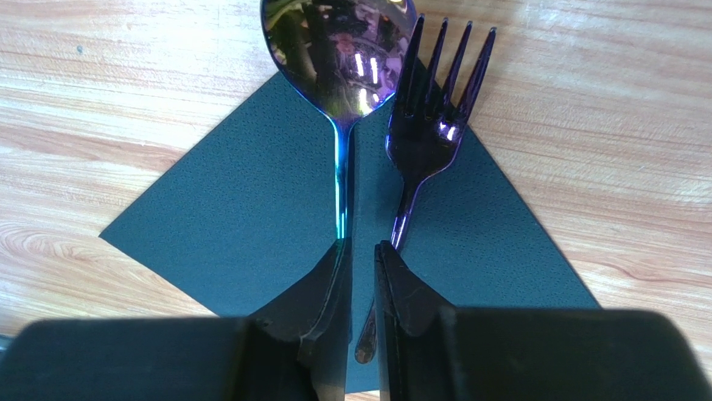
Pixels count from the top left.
Query: How much distance separates the camera from the point at (27,140)? Answer in a sentence.
Result: That's 178 millimeters.
Query: What's the as-the-crow-flies distance from the iridescent spoon at (339,40) to the purple fork at (430,122)? Answer in a sentence.
Result: My estimate is 37 millimeters.
Query: distance between the point at (563,33) and the point at (252,243)? Tell me briefly.
Result: About 153 millimeters.
Query: How far away does the purple fork at (430,122) sit from the point where this was shot? Tell me briefly.
Result: About 120 millimeters.
Query: If you measured straight from the point at (536,70) to the point at (178,245) with a ruler, what would you get? Tell me briefly.
Result: Straight line: 184 millimeters.
Query: The point at (178,245) or the iridescent spoon at (339,40): which one is farther away from the camera? Tell me briefly.
Result: The point at (178,245), I'd say.
